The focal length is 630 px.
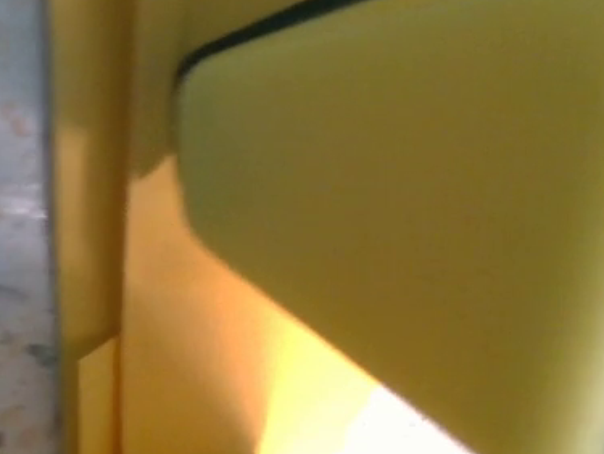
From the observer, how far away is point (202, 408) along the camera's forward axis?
0.270 ft

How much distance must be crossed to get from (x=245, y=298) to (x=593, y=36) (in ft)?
0.191

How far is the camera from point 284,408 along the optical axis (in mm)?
97

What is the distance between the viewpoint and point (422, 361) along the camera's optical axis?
4.2cm

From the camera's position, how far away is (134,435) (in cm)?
7.4

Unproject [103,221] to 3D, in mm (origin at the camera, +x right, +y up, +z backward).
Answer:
(-20, 1, -64)

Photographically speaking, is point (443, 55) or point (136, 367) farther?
point (136, 367)

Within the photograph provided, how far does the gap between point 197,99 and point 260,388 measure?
0.053 meters

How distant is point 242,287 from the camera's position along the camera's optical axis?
0.082 m

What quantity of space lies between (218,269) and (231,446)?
0.094 ft

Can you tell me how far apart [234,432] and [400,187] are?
60 mm

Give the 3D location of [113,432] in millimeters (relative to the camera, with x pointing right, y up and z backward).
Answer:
(-22, -24, -72)

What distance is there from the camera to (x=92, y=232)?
63 mm

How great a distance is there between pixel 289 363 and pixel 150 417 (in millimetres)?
25

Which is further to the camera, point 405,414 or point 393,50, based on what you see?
point 405,414

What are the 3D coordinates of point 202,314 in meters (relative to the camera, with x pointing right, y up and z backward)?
(-0.013, -0.011, -0.078)

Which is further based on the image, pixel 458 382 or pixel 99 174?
pixel 99 174

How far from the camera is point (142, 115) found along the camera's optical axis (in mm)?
63

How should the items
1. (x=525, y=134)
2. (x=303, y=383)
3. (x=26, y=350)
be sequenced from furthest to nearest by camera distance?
(x=303, y=383) > (x=26, y=350) > (x=525, y=134)

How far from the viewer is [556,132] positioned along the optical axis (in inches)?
1.34

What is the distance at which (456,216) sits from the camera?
0.038 metres

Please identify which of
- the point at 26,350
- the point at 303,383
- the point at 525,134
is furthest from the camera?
the point at 303,383
